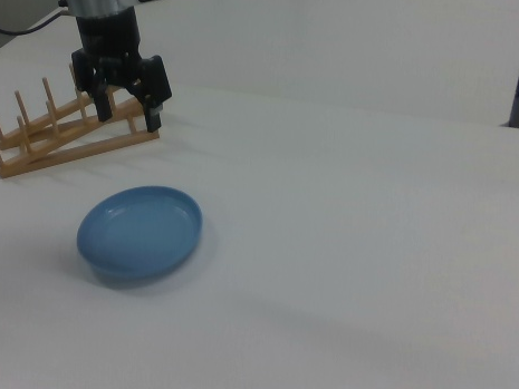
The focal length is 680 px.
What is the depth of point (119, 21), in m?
0.832
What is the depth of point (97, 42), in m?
0.838
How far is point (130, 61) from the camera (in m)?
0.855
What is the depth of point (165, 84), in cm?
86.3
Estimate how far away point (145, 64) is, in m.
0.837
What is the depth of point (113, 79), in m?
0.889
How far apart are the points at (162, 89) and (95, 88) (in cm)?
10.1
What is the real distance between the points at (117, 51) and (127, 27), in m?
0.033
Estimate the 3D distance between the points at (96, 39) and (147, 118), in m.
0.123
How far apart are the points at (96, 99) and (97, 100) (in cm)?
0.2
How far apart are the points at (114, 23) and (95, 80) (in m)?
0.104
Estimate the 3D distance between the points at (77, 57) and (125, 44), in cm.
9.8
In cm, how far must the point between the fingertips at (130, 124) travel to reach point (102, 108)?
4.8
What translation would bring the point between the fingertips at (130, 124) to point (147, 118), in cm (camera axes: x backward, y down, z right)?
4.5, -0.7, 2.8
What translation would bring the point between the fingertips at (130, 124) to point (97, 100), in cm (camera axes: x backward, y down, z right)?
-0.5, -3.2, -4.5
